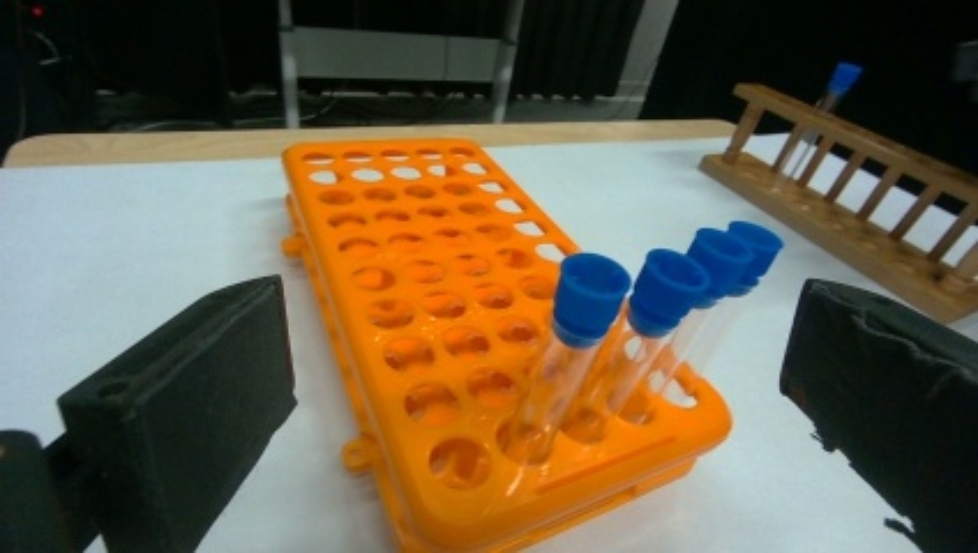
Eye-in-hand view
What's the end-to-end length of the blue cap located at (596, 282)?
22 mm.
